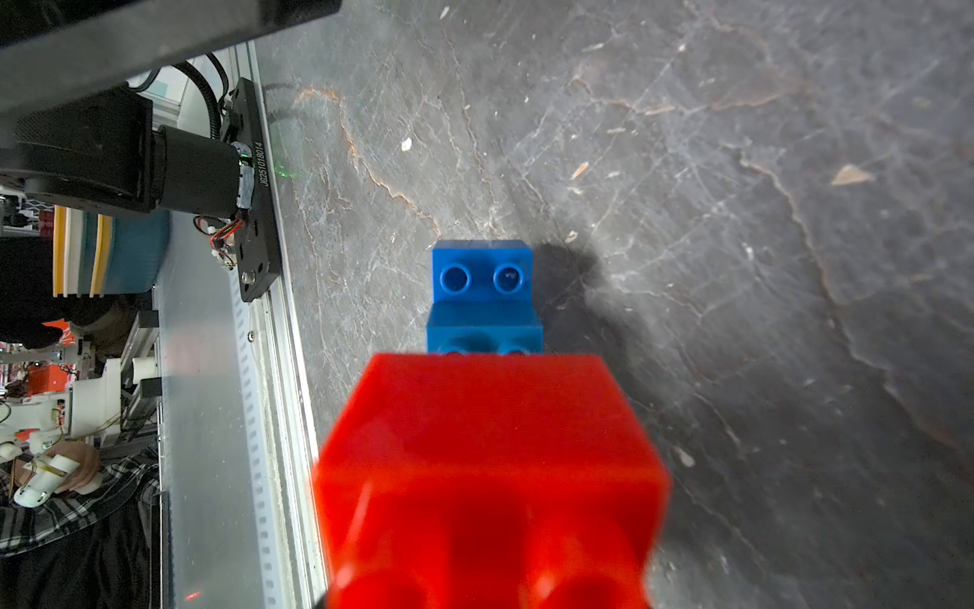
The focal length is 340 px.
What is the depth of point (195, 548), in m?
0.427
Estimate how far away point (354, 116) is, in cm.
21.4
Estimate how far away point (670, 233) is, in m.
0.101
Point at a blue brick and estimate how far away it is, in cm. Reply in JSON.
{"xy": [464, 326], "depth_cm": 9.2}
